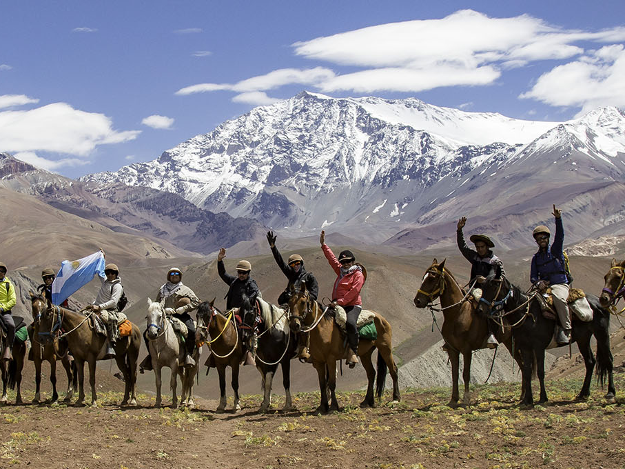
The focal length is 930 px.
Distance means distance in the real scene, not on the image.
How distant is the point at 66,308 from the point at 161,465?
8.14 m

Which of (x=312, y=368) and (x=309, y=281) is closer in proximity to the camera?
(x=309, y=281)

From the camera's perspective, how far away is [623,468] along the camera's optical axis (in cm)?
1284

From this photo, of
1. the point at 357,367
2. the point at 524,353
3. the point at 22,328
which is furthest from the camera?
the point at 357,367

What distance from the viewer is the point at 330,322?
19.3 metres

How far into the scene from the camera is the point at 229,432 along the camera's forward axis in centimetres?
1782

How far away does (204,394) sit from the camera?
5761 centimetres

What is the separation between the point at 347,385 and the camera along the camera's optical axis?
56.3 metres

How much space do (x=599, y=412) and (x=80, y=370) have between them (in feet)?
37.9

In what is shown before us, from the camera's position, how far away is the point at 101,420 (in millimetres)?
18998

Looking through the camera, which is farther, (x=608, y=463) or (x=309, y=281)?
(x=309, y=281)

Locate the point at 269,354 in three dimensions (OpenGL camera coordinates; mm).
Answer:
(-934, -2571, -20056)

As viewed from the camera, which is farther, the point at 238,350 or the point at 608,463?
the point at 238,350

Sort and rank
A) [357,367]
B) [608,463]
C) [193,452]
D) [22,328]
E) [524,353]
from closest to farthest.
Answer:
1. [608,463]
2. [193,452]
3. [524,353]
4. [22,328]
5. [357,367]

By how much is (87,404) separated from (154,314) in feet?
11.1

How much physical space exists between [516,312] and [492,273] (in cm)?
98

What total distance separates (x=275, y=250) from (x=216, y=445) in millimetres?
5560

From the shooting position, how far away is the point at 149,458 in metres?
14.9

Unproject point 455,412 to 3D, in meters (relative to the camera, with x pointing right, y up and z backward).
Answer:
(2.83, -3.52, -18.54)

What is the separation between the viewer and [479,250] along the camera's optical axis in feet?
61.5

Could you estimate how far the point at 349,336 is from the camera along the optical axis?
19.5 meters

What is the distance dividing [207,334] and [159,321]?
1.10 m

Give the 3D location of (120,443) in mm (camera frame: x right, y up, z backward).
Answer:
(-3354, -3637, -16255)
